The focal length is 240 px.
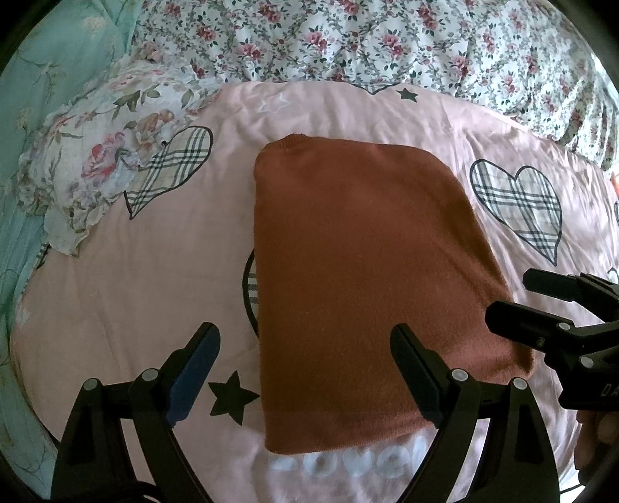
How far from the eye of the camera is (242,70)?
0.375 meters

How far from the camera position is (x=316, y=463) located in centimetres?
13.9

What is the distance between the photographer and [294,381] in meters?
0.147

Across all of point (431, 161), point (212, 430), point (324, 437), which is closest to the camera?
point (324, 437)

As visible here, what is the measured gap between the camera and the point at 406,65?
1.033 feet

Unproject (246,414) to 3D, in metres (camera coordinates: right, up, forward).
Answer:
(-0.048, -0.127, 0.163)

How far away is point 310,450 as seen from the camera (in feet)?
0.424

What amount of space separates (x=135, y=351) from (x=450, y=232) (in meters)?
0.335

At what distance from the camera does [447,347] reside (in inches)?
5.84

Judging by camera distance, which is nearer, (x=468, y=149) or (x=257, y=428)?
(x=257, y=428)

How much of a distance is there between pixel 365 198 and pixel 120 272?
0.299 m

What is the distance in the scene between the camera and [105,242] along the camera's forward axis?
26.0 cm

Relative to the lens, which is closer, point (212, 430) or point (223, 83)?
point (212, 430)

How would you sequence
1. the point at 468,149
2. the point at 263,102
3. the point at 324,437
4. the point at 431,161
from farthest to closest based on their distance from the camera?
the point at 263,102, the point at 468,149, the point at 431,161, the point at 324,437

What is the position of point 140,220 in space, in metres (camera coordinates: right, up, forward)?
(-0.229, 0.055, 0.274)

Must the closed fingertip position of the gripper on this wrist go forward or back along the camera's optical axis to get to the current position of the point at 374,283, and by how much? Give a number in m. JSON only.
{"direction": "forward", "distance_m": 0.046}

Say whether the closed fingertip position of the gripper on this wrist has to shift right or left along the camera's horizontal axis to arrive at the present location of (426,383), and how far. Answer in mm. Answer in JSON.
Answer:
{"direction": "right", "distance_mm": 46}

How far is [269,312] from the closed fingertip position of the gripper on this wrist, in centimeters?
4.7

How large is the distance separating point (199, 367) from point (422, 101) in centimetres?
48.9

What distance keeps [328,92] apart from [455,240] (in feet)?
1.099

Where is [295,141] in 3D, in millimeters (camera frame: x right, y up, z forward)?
(-11, 145, 267)

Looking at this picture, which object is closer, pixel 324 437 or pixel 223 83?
pixel 324 437

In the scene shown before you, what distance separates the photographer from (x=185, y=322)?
20.4cm

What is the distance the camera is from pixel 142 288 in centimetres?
22.3

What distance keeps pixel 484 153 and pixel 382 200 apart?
27.6 cm

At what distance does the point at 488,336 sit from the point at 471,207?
129 mm

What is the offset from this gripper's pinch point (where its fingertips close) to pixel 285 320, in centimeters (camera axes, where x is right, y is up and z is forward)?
(-1.4, -0.9, 3.5)
